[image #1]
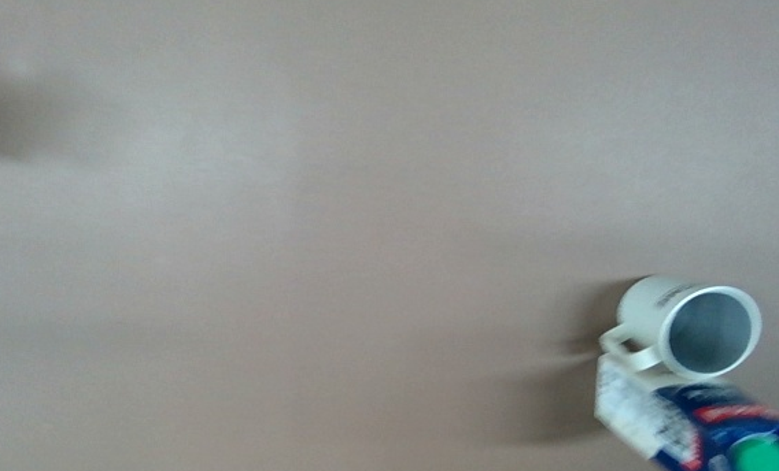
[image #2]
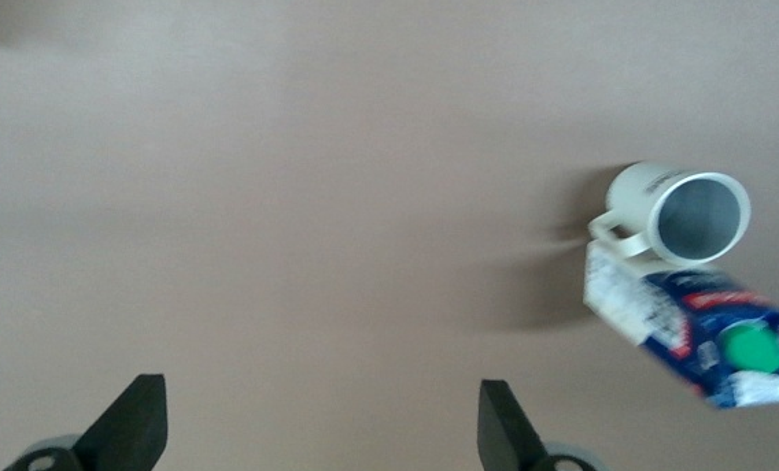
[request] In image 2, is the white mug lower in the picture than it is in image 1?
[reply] no
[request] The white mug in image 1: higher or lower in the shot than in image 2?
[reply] lower
